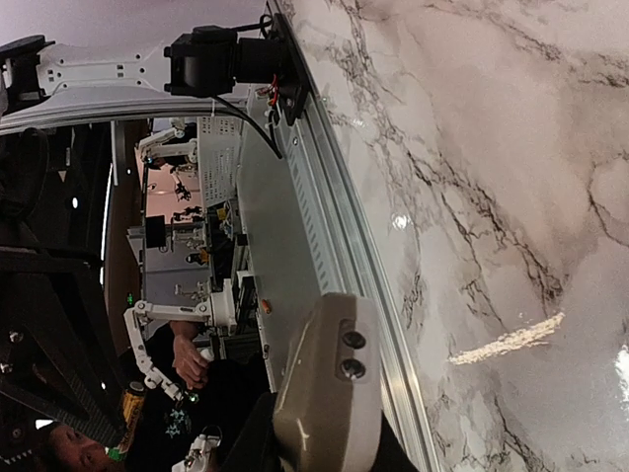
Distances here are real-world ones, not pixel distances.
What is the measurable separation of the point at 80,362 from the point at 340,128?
10.22 inches

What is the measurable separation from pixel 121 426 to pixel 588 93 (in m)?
0.22

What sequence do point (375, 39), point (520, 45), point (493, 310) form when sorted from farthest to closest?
point (375, 39) > point (493, 310) > point (520, 45)

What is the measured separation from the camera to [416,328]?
20.5 centimetres

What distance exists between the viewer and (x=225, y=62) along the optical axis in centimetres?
36.1

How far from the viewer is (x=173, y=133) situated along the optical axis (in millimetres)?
1204

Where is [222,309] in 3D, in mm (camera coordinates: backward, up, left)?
(-977, -220, 274)

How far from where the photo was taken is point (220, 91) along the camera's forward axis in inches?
15.19

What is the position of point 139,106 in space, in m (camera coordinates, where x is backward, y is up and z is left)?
(-0.622, 0.276, 0.370)

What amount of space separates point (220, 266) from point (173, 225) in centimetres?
65.0

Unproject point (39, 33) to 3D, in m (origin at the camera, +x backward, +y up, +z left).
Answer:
(-0.408, 0.379, 0.509)

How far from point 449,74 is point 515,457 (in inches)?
7.81

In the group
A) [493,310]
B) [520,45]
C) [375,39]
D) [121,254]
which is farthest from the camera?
[121,254]

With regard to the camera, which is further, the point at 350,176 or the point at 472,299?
the point at 350,176

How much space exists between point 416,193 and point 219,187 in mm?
811

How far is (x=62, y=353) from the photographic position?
0.344 feet

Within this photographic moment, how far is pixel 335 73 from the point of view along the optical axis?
28.8 cm

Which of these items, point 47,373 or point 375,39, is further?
point 375,39

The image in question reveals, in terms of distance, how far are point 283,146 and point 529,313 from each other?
38.1cm

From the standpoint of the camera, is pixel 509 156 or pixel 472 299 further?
pixel 472 299

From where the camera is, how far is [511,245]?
13.3 cm

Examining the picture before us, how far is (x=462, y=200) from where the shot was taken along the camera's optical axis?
0.16m

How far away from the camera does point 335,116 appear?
298 millimetres
